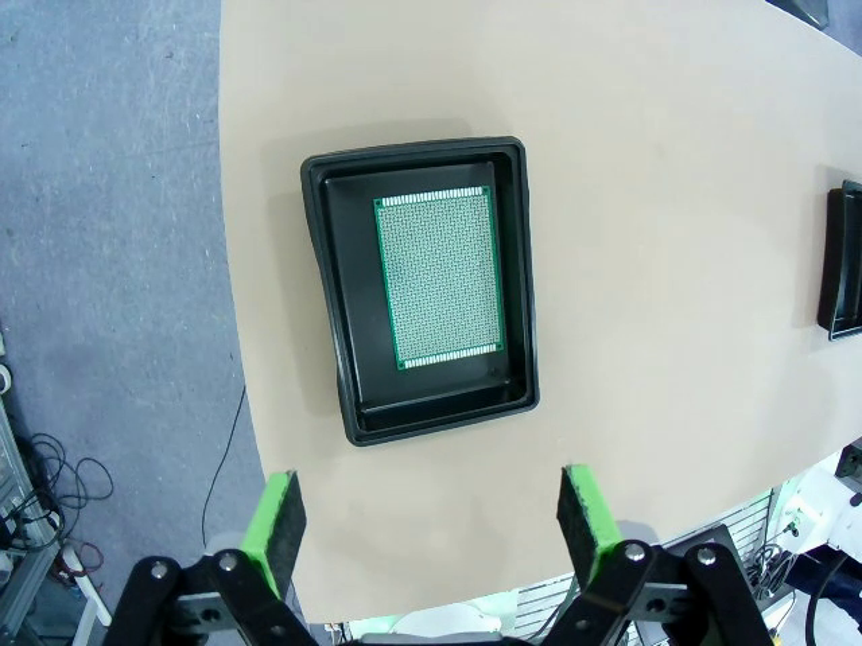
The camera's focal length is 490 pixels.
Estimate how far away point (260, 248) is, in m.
0.298
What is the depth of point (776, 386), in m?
0.461
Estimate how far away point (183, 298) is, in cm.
110.1
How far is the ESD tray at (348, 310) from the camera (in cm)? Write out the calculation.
Actual span ≈ 13.1 cm
Edges: (328, 302), (530, 273)
Apparent span = √((530 − 328)² + (302 − 273)²) = 204 px
Depth = focal length × actual span / apparent span = 490 × 13.1 / 204 = 31.5 cm
